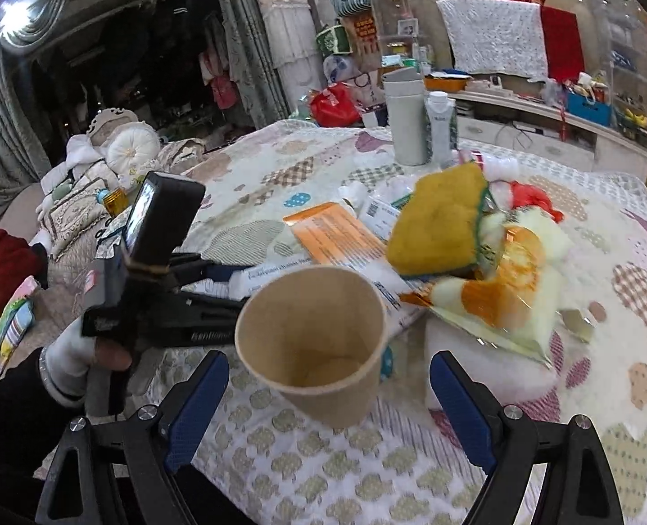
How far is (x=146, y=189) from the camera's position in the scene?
0.504ft

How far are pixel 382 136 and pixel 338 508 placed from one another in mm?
653

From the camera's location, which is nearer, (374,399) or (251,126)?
(374,399)

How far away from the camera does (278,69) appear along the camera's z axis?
207.3cm

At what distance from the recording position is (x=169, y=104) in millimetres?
2760

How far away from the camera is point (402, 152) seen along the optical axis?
0.441m

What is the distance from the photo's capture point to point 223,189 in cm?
53.7

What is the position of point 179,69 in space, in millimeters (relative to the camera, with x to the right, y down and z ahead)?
(-1659, -2289, 2341)

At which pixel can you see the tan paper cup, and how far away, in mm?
(316,343), 181 mm

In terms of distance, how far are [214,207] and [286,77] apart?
2.294m

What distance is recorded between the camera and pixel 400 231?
0.653 feet

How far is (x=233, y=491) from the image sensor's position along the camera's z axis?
0.422 feet

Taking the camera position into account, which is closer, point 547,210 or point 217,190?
point 547,210

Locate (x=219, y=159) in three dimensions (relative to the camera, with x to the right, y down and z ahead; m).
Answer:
(-0.268, -0.270, 0.656)

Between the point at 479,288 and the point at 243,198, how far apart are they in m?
0.376

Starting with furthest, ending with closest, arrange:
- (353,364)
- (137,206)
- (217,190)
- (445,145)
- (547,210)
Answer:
(217,190), (445,145), (547,210), (353,364), (137,206)

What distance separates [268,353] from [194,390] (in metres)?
0.071

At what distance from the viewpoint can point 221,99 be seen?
2.469m
